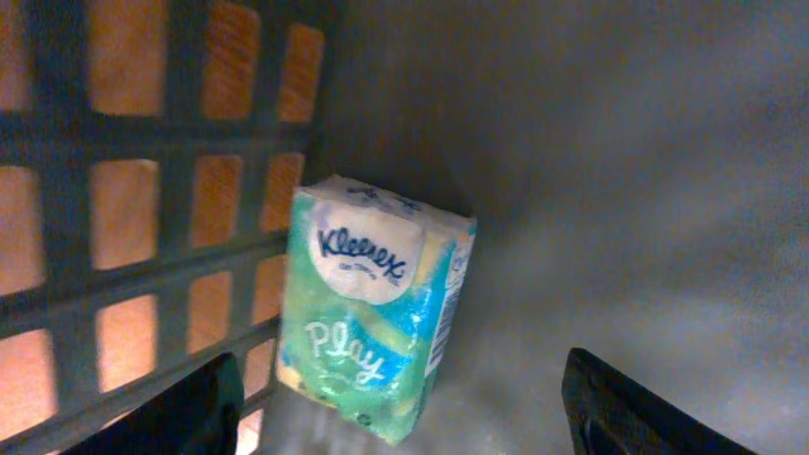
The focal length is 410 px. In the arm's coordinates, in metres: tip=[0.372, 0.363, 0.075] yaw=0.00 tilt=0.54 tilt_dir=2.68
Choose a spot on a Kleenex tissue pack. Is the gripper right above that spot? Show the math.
Kleenex tissue pack: pixel (381, 248)
Spot straight below the gripper: (463, 311)
Offset right in the picture ≈ -0.018 m
Offset up in the picture ≈ 0.023 m
Picture right, in the arm's axes = (cos(yaw), sin(yaw)) = (cos(0.00), sin(0.00)) = (1.000, 0.000)
Picture up, in the arm's axes = (-sin(yaw), cos(yaw)) = (0.000, 1.000)
Move = offset right × picture right + offset up × picture up = -0.018 × (1.000, 0.000) + 0.023 × (0.000, 1.000) = (-0.018, 0.023) m
Target = tip + move = (0.372, 0.363) + (-0.018, 0.023) = (0.354, 0.386) m
Length of the move = √((-0.018)² + 0.023²) = 0.029 m
Lined up (within 0.02 m)? 0.029 ≥ 0.02, so no
